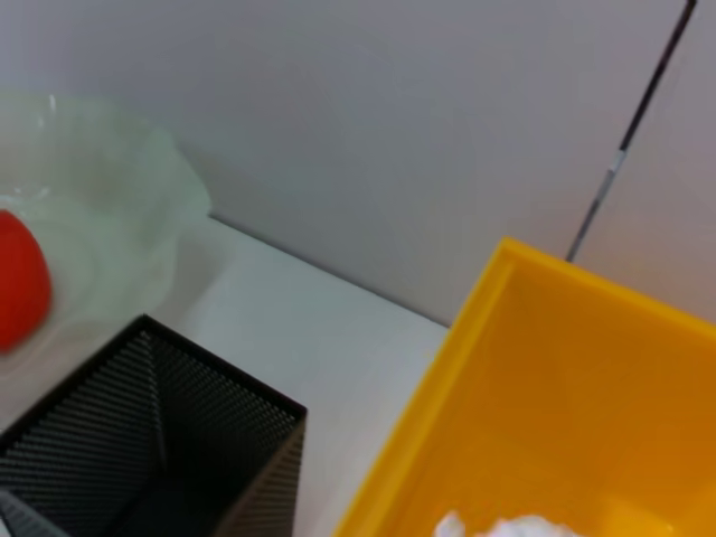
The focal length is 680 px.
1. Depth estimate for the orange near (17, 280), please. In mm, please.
340mm
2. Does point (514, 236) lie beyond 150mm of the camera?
Yes
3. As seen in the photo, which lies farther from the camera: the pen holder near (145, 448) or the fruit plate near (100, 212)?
The fruit plate
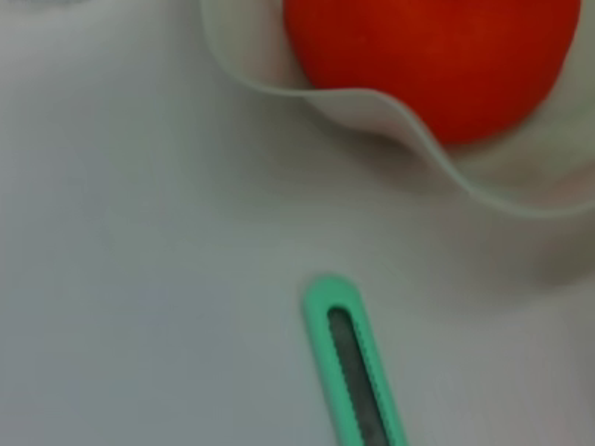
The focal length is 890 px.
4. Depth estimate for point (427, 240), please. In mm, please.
256mm
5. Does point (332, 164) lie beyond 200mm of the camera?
Yes
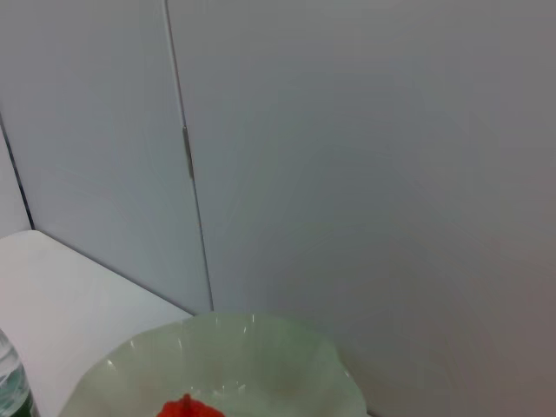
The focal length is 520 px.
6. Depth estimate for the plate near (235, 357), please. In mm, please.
460mm
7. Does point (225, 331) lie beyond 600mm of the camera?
No
